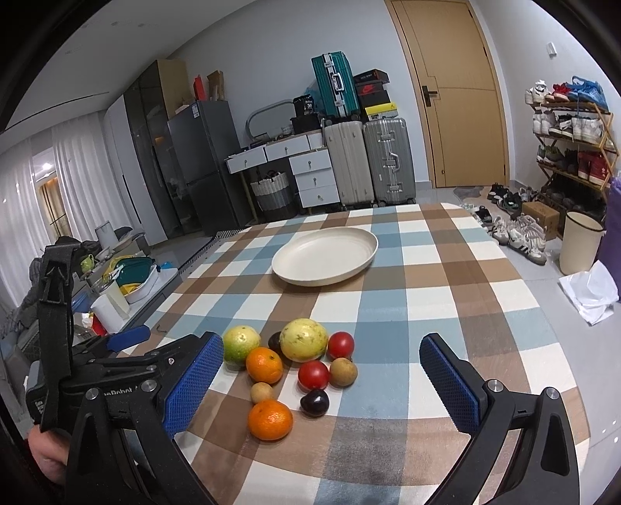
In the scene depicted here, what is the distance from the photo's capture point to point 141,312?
0.682m

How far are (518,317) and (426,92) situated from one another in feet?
7.816

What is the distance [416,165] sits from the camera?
2096 millimetres

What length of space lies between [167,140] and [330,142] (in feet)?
6.473

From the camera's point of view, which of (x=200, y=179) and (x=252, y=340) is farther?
(x=200, y=179)

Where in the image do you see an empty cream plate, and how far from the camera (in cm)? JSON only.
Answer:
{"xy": [325, 256], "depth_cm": 46.6}

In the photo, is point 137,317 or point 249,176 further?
point 249,176

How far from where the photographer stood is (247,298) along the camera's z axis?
1.339 ft

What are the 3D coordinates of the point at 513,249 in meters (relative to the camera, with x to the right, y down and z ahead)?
(1.074, -0.107, 1.013)

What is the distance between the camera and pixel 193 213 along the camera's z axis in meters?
2.580

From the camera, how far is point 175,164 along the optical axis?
7.325 feet

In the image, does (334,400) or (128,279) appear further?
(128,279)

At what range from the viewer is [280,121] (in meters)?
2.079

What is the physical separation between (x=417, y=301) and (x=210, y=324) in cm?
33.0

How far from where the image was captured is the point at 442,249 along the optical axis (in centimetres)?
39.9

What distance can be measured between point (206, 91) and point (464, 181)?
10.037 feet

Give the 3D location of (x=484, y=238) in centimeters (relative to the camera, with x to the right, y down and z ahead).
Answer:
(32.7, -6.2, 39.6)

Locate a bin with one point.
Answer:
(580, 242)

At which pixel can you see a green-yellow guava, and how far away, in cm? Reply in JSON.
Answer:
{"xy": [241, 344], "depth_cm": 26.2}

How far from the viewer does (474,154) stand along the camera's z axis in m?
1.860

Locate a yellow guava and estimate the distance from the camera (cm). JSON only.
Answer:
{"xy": [304, 339], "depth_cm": 24.1}
